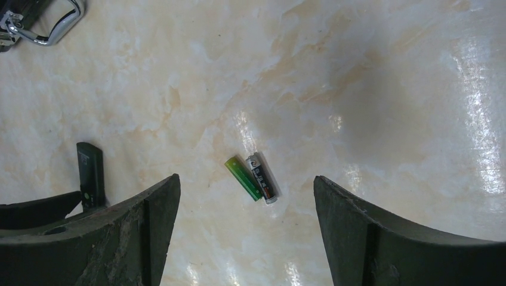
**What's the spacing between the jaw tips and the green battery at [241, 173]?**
Looks like 7.6 centimeters.

